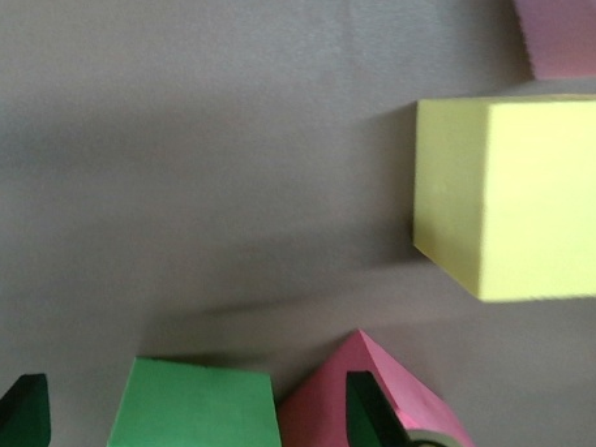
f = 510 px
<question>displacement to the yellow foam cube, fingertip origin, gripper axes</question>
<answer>right by 10.1cm / up by 6.1cm / back by 0.7cm</answer>
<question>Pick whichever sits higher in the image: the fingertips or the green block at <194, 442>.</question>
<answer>the fingertips</answer>
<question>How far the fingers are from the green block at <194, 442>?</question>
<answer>~3.1cm</answer>
